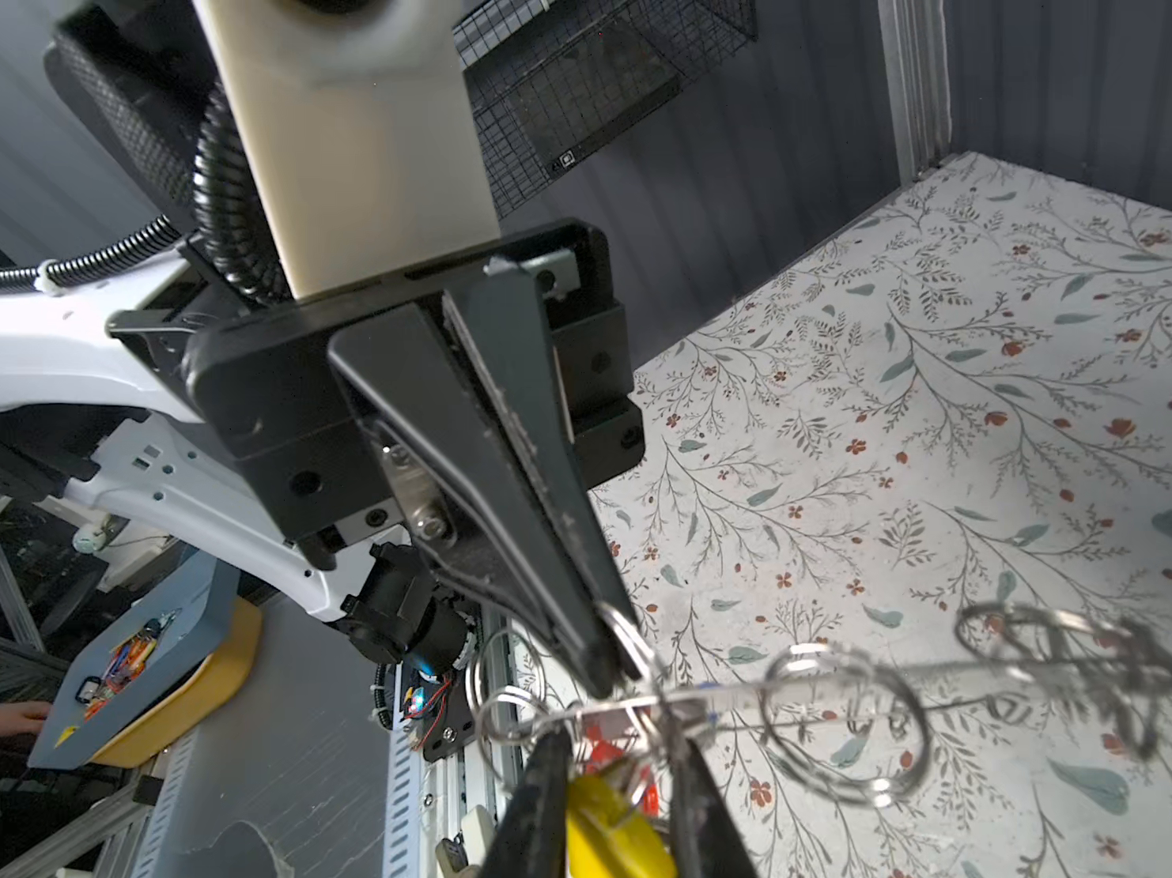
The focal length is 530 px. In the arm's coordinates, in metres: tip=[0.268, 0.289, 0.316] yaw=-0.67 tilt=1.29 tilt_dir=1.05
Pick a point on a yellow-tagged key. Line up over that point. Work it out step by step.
Yellow-tagged key: at (621, 861)
Spot straight below the gripper: (616, 765)
Error right in the image ≈ 0.004 m
Error up in the image ≈ -0.015 m
Image right, in the arm's axes = (cos(yaw), sin(yaw)) = (cos(-0.67), sin(-0.67)) = (0.784, -0.621)
Image up, in the arm's axes = (-sin(yaw), cos(yaw)) = (0.621, 0.784)
Move = error right × image right + error up × image up = 0.004 × (0.784, -0.621) + (-0.015) × (0.621, 0.784) = (-0.006, -0.014) m
Goal = tip + move = (0.268, 0.289) + (-0.006, -0.014) = (0.262, 0.275) m
Length of the move = √((-0.006)² + (-0.014)²) = 0.015 m
Lined up before the move (within 0.02 m)? 0.015 < 0.02, so yes
